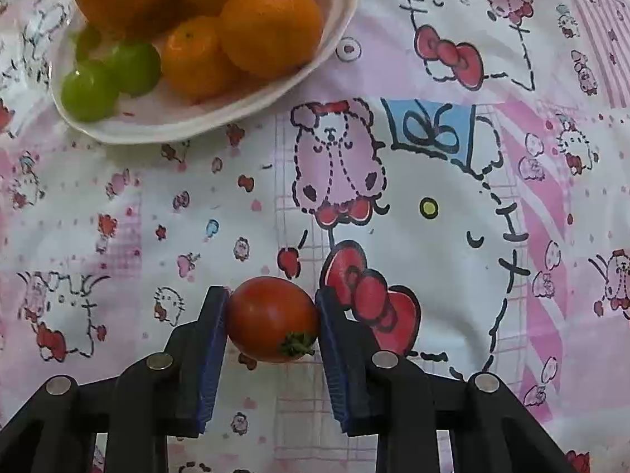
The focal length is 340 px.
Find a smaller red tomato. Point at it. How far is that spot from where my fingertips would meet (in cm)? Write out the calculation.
Where the fingertips would meet: at (274, 304), depth ≈ 12.9 cm
Smaller red tomato: at (272, 319), depth ≈ 10.7 cm
Ahead = object depth − fingertip depth = 10.7 − 12.9 = -2.2 cm
Right of the fingertips ≈ -0.1 cm
Down from the fingertips ≈ -0.1 cm
Distance = √(ahead² + right² + down²) = √((-2.2)² + (-0.1)² + (-0.1)²) = 2.2 cm
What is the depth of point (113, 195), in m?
0.175
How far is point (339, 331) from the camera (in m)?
0.094
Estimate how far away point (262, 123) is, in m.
0.168
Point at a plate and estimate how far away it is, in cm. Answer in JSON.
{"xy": [197, 121], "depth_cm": 14.9}
